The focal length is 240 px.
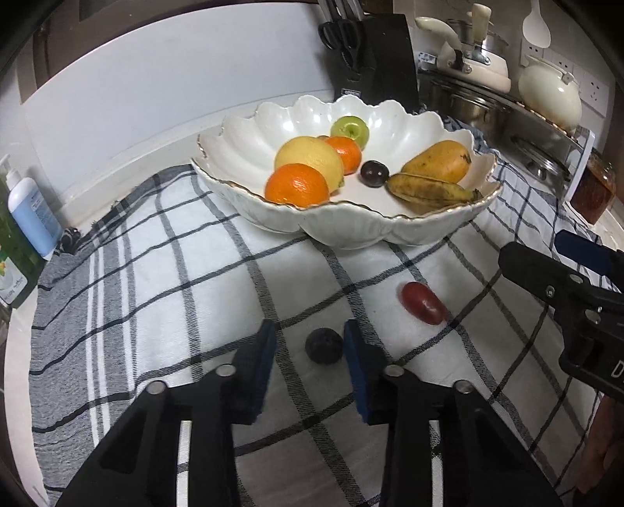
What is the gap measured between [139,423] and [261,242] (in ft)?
0.521

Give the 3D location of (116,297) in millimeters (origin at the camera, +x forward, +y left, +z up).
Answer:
(159, 169, -28)

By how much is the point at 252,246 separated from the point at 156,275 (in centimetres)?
8.8

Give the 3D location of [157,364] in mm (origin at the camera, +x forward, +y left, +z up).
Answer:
(125, 99, -65)

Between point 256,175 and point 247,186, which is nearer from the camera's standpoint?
point 247,186

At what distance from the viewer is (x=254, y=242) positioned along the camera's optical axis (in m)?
0.191

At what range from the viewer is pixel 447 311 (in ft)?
0.469

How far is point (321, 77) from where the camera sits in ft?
1.115

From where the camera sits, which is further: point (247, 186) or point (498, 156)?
point (498, 156)

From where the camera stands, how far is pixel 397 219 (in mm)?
114

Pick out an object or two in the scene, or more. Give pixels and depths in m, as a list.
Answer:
- dark round fruit (324, 345): 0.123 m
- red grape (424, 303): 0.133 m
- checked cloth (194, 281): 0.168 m

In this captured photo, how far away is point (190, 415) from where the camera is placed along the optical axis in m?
0.063

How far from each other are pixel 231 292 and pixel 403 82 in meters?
0.410

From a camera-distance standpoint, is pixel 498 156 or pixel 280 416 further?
pixel 498 156

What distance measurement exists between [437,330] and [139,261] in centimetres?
25.1

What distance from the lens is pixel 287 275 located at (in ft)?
0.552

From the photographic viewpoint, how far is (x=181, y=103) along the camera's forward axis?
10.13 inches

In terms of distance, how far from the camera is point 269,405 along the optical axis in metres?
0.113
